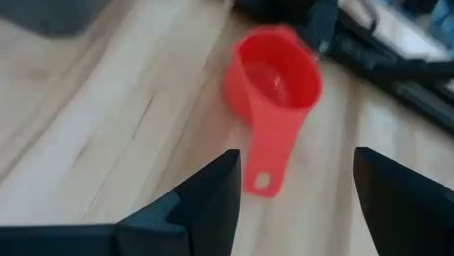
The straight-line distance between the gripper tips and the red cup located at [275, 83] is 0.20 m.
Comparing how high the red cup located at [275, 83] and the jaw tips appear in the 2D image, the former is higher.
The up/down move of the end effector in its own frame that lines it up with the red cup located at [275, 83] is 0.03 m down.
